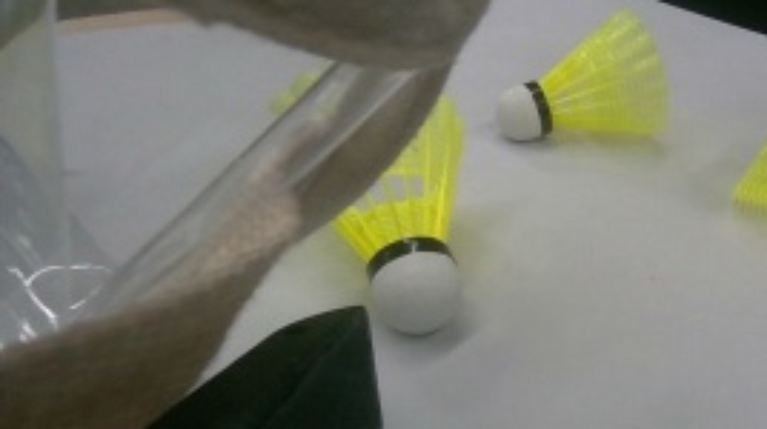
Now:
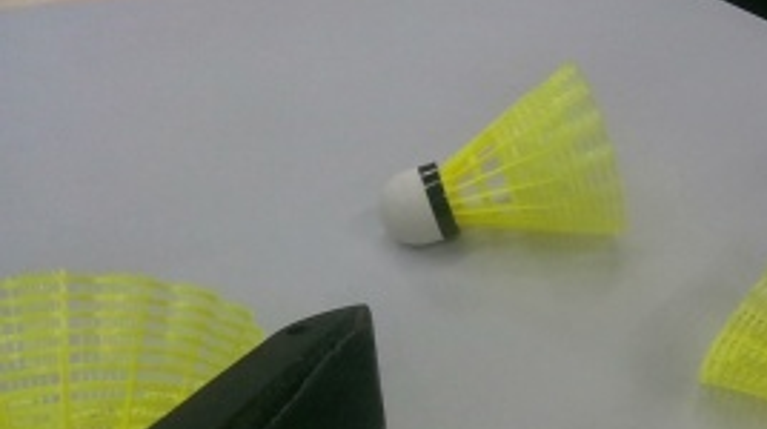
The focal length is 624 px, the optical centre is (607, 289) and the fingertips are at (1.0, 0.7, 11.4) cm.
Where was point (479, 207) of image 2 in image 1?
[568, 107]
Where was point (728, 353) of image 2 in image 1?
[749, 179]
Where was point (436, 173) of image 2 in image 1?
[537, 85]
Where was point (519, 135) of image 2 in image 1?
[594, 53]
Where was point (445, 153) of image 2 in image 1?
[540, 75]
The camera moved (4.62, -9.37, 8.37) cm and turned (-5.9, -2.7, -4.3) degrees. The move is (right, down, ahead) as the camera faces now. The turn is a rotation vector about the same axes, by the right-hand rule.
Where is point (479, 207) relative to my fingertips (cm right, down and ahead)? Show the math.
In image 1: (568, 107)
Lens distortion: small
Without the rotation = (568, 107) rotated by (5.9, 2.7, 4.3) degrees = (613, 34)
Disparity in y = 34 - 207 = -173 px
Pixels from centre = 34 - 289 = -255 px
Depth = (focal length * move down - pixels from centre * move ahead) / disparity = (624 * (-9.37) - (-255) * 8.37) / (-173) = (-5846.88 - (-2134.35)) / (-173) = -3712.53 / (-173) = 21.5 cm
Right of the camera = (x - centre x) * depth / focal length = (479 - 607) * 21.5 / 624 = -4.4 cm
Down from the camera = (y - centre y) * depth / focal length = (207 - 289) * 21.5 / 624 = -2.8 cm
From the fingertips = (right, down, depth) - fingertips = (-4.4, -2.8, 21.5) - (1.0, 0.7, 11.4) = (-5.4, -3.5, 10.1) cm
Between the fingers? no
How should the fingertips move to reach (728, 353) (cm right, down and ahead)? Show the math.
In image 1: (749, 179)
Lens distortion: small
Without the rotation = (749, 179) rotated by (5.9, 2.7, 4.3) degrees = (795, 122)
Disparity in y = 122 - 353 = -231 px
Pixels from centre = 122 - 289 = -167 px
Depth = (focal length * move down - pixels from centre * move ahead) / disparity = (624 * (-9.37) - (-167) * 8.37) / (-231) = (-5846.88 - (-1397.79)) / (-231) = -4449.09 / (-231) = 19.3 cm
Right of the camera = (x - centre x) * depth / focal length = (728 - 607) * 19.3 / 624 = 3.7 cm
Down from the camera = (y - centre y) * depth / focal length = (353 - 289) * 19.3 / 624 = 2.0 cm
From the fingertips = (right, down, depth) - fingertips = (3.7, 2.0, 19.3) - (1.0, 0.7, 11.4) = (2.7, 1.3, 7.9) cm
Between the fingers? no
